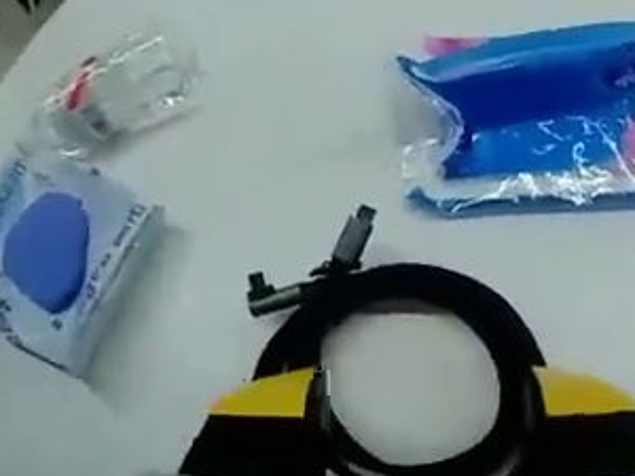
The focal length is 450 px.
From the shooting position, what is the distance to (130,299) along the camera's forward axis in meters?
0.267

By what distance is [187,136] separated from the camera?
31.9cm

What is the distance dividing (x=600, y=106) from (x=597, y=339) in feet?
0.408

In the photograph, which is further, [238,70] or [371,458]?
[238,70]

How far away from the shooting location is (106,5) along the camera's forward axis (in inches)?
22.58

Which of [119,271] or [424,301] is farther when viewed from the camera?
[119,271]

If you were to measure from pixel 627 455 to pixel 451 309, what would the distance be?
0.400 feet

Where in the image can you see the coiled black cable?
[405,394]

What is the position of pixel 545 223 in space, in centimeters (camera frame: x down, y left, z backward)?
(-0.5, -10.8, -19.4)

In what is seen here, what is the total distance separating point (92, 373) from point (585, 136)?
1.057 feet

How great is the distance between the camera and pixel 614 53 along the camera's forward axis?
180 millimetres

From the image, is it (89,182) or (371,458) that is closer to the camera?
(371,458)

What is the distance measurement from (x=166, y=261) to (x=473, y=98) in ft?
0.668

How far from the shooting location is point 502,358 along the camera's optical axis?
0.553ft

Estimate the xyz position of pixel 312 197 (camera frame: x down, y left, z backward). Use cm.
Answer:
(-2.2, 0.3, -25.2)

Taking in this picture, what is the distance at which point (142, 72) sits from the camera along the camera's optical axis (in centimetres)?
29.7

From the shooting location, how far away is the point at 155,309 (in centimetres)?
25.6

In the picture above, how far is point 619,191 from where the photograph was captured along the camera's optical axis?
17.9 cm
